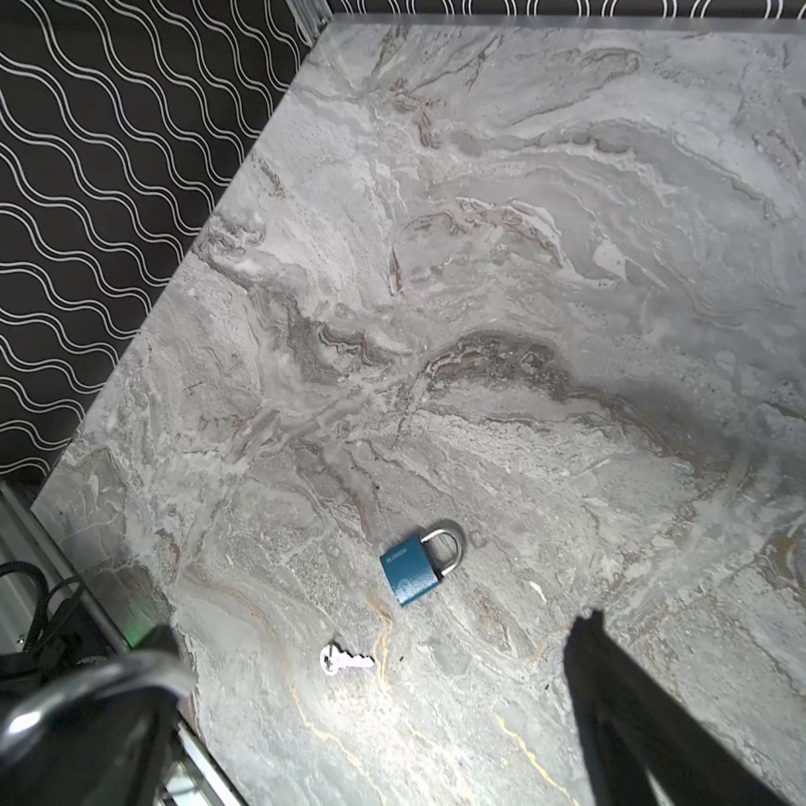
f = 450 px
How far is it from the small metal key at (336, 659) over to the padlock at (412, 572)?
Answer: approx. 8.8 cm
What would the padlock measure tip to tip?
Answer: approx. 6.2 cm
